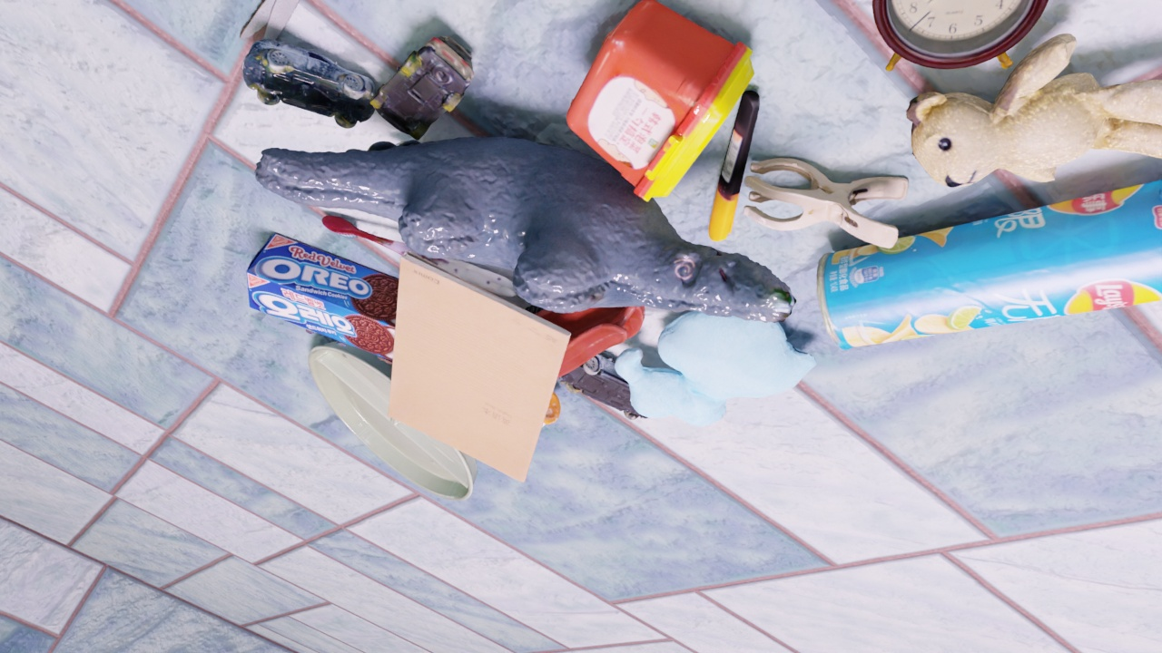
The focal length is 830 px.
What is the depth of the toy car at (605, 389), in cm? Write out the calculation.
Endpoints: (602, 352), (633, 418)
Real size ≈ 6.8 cm
Apparent size = √((633 − 602)² + (418 − 352)²) = 73 px
Distance = focal length × real size / apparent size = 830 × 6.8 / 73 = 77.3 cm
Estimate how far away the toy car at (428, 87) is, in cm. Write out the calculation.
Endpoints: (463, 47), (392, 125)
Real size ≈ 7.1 cm
Apparent size = √((463 − 392)² + (125 − 47)²) = 105 px
Distance = focal length × real size / apparent size = 830 × 7.1 / 105 = 56.1 cm
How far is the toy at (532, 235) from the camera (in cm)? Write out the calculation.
Endpoints: (258, 164), (793, 302)
Real size ≈ 36.5 cm
Apparent size = √((793 − 258)² + (302 − 164)²) = 553 px
Distance = focal length × real size / apparent size = 830 × 36.5 / 553 = 54.8 cm
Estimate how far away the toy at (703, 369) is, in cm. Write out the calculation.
Endpoints: (630, 400), (785, 331)
Real size ≈ 14.1 cm
Apparent size = √((785 − 630)² + (400 − 331)²) = 170 px
Distance = focal length × real size / apparent size = 830 × 14.1 / 170 = 68.8 cm
